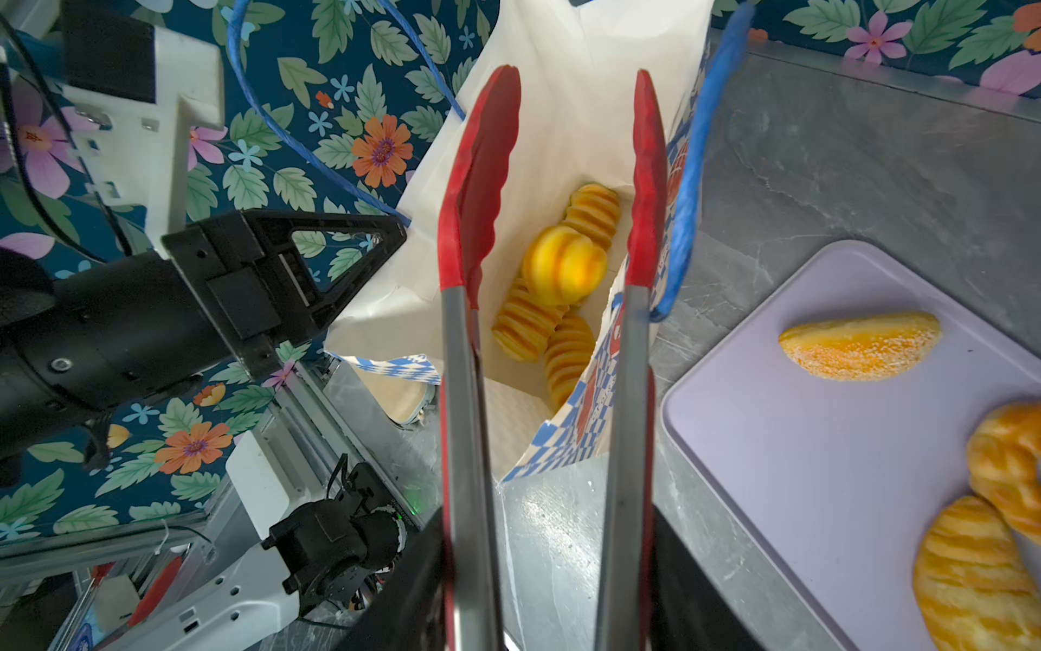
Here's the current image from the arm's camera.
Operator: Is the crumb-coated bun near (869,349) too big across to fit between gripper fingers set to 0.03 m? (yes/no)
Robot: Yes.
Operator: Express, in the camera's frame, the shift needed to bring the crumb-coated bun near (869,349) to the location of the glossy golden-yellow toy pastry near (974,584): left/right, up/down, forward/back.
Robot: 0.044 m right / 0.158 m down / 0.038 m back.
